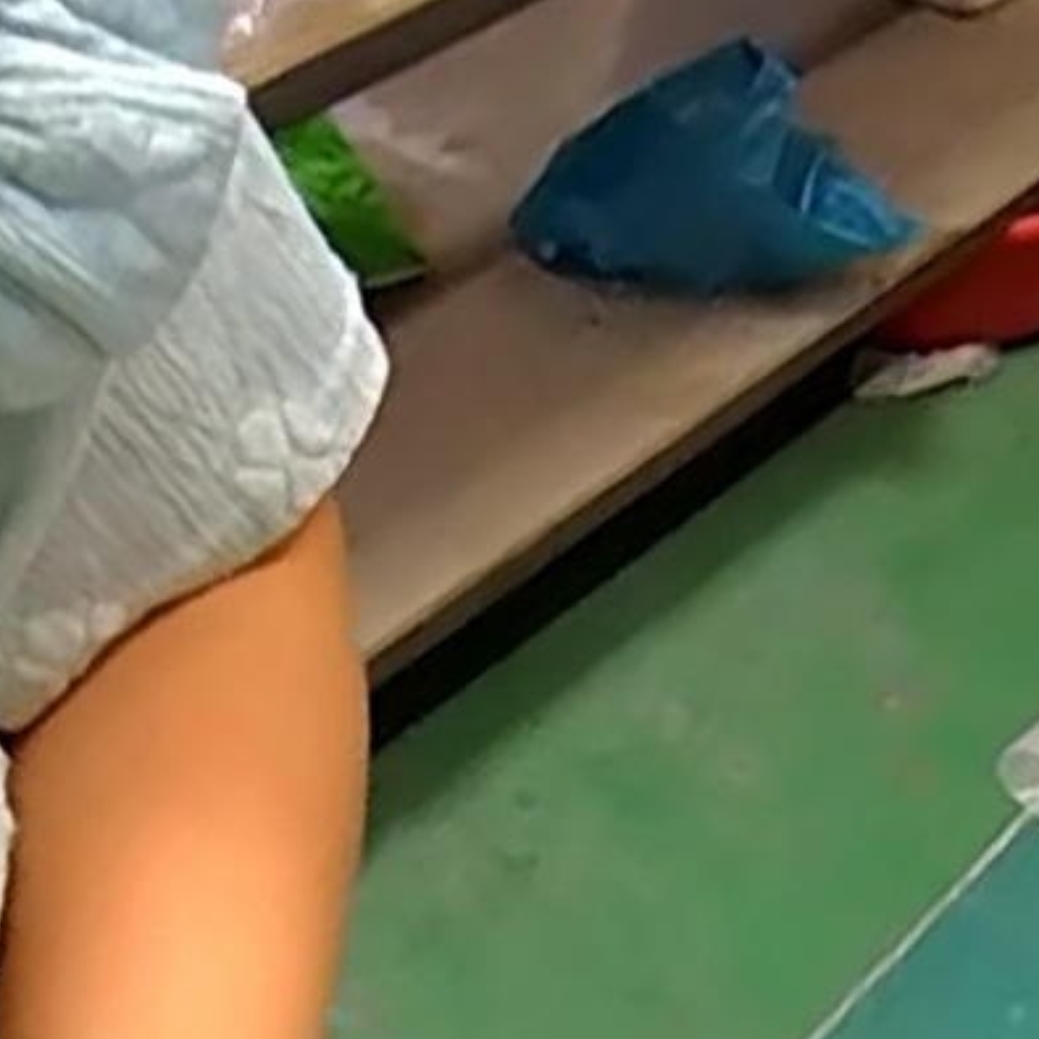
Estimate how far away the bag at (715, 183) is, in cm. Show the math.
Endpoints: (511, 225), (920, 228)
Real span ≈ 28.2 cm
Span in the image = √((920 - 511)² + (228 - 225)²) = 409 px
Focal length ≈ 1880 px
Depth = focal length · real span / span in the image = 1880 · 28.2 / 409 = 129.6 cm
